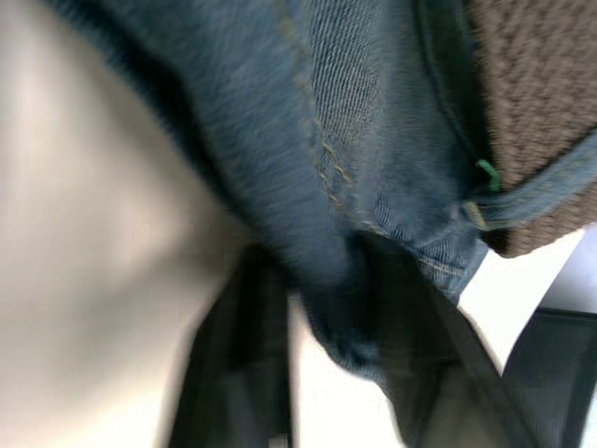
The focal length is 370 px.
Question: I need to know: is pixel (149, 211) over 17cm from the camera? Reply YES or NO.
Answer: NO

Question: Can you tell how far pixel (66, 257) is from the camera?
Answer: 7.3cm

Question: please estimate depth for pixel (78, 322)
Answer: 7.7cm

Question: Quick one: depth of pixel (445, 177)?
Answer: 12.3cm

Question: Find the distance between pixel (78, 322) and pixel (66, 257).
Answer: 1.5cm

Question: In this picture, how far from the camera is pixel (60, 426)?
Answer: 8.0cm

